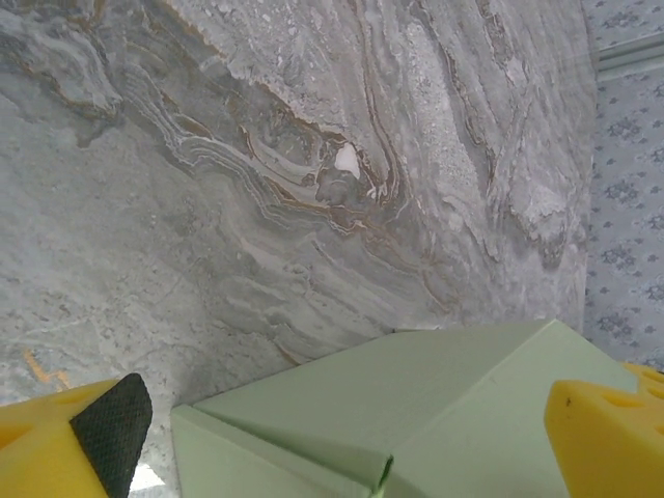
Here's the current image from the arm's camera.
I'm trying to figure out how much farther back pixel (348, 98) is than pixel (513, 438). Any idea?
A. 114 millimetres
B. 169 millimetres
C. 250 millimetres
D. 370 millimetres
A
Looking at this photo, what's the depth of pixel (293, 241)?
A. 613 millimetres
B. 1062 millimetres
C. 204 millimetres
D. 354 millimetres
C
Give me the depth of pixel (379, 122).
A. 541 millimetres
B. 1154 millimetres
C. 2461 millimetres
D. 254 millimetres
D
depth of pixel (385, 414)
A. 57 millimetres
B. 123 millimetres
B
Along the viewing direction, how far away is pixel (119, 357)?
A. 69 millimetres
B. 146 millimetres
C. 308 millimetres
B
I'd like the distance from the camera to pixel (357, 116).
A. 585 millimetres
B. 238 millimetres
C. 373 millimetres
B
